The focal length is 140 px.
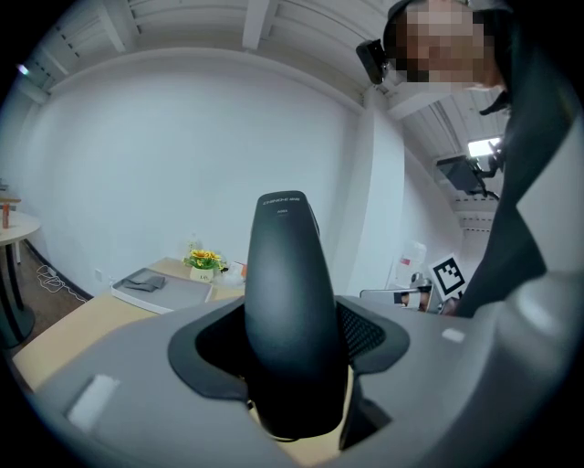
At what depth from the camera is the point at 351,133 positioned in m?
1.22

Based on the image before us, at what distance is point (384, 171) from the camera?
111.2 centimetres

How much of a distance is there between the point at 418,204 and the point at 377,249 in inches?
59.58

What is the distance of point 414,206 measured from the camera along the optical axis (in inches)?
65.04

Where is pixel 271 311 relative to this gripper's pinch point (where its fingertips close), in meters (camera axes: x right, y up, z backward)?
(-0.019, 0.010, 0.040)

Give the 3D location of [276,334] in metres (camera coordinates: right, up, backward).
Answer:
(-0.008, -0.054, -0.064)

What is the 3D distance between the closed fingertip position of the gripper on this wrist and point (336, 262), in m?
1.14

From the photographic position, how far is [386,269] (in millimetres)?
1157

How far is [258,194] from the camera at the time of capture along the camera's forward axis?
3.109 ft

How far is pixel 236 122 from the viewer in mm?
839

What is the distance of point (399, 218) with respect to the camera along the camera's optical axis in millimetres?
1205

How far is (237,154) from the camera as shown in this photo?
34.28 inches

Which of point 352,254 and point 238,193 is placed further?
point 352,254

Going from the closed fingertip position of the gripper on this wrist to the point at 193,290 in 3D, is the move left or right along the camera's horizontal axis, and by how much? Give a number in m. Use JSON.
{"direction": "left", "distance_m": 0.450}

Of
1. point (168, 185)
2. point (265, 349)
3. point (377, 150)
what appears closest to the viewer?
point (265, 349)

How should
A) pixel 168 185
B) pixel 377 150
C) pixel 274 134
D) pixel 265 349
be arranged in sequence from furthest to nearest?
pixel 377 150, pixel 274 134, pixel 168 185, pixel 265 349

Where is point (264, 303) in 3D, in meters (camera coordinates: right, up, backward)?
(-0.016, -0.040, -0.073)

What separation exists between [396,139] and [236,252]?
2.08 metres

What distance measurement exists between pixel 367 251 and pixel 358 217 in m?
0.30

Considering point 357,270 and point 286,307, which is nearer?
point 286,307

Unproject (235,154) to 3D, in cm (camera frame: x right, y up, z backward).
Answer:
(-40.2, 56.2, -86.8)

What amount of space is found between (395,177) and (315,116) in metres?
1.01

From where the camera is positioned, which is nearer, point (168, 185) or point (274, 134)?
point (168, 185)

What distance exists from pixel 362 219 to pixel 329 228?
0.28 m

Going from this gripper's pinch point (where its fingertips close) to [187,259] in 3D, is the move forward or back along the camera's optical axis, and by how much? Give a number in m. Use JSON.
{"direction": "forward", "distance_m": 0.510}

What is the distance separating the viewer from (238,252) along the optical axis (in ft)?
3.04

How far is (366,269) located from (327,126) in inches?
53.50
